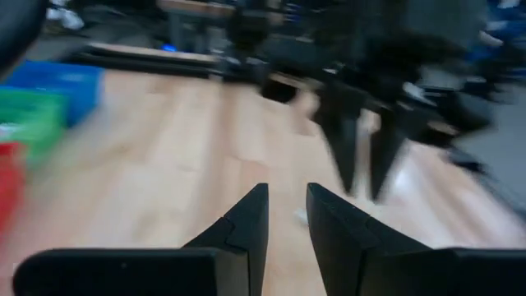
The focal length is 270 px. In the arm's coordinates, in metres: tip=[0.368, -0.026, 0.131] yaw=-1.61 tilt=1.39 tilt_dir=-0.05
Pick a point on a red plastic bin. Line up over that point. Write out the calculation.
Red plastic bin: pixel (15, 171)
Going straight down, the gripper lands: below the image
Error right in the image ≈ -0.233 m
Error up in the image ≈ 0.111 m
Image right, in the arm's axes = (cos(yaw), sin(yaw)) = (cos(-1.61), sin(-1.61)) = (-0.039, -0.999)
Image up, in the arm's axes = (-sin(yaw), cos(yaw)) = (0.999, -0.039)
Move = error right · image right + error up · image up = -0.233 · (-0.039, -0.999) + 0.111 · (0.999, -0.039) = (0.120, 0.228) m
Goal = tip + move = (0.368, -0.026) + (0.120, 0.228) = (0.488, 0.202) m
Length of the move = √(0.120² + 0.228²) = 0.258 m
Lined up to begin with (within 0.02 m)? 0.258 ≥ 0.02, so no
